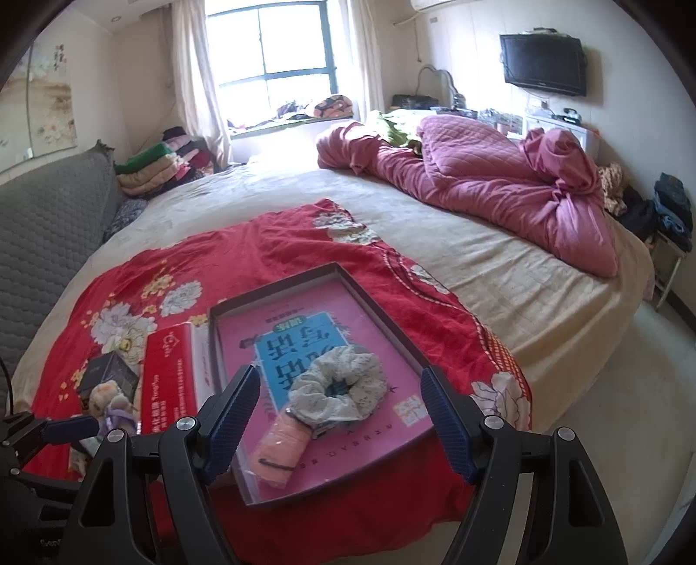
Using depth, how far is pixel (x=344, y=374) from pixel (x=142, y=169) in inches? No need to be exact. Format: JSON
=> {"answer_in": 82}
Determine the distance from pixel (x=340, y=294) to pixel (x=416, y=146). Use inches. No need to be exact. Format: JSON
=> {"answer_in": 31}
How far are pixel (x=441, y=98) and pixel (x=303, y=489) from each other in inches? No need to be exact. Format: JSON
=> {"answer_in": 156}
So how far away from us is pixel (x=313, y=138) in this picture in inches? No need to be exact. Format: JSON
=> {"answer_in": 104}
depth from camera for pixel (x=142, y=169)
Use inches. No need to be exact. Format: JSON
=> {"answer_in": 54}
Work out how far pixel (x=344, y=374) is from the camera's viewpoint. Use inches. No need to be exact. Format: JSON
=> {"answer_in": 11}
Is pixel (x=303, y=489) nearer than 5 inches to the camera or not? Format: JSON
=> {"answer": false}
